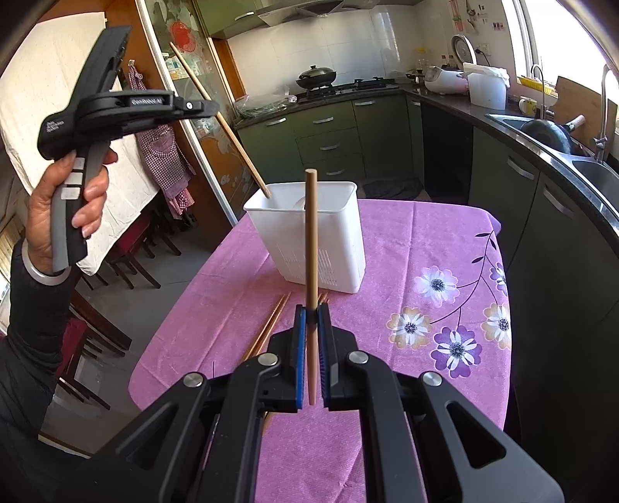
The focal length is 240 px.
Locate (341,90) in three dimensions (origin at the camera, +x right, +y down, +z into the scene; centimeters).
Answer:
(26.2, -127.1, 150.4)

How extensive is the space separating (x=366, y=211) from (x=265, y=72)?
1.970m

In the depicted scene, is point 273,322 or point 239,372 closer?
point 239,372

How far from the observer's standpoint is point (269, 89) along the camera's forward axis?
174.3 centimetres

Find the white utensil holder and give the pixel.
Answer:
(321, 240)

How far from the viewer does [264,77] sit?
5.463 feet

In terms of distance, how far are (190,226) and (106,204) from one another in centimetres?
148.4

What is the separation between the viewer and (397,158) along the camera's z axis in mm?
1666

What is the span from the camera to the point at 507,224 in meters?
0.613

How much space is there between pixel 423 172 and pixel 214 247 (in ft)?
5.367

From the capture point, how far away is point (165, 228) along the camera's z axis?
211.0 centimetres

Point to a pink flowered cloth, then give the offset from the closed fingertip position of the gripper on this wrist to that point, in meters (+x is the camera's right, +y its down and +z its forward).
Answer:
(426, 271), offset (0.185, -0.012, 0.211)

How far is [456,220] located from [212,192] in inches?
51.41

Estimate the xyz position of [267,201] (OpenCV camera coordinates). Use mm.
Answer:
(-59, -81, 344)

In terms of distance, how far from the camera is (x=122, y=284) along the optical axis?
6.317 feet

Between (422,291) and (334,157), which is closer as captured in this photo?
(422,291)

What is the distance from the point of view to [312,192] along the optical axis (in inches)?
3.96

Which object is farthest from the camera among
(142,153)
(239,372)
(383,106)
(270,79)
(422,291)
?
(270,79)

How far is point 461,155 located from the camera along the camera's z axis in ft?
2.780
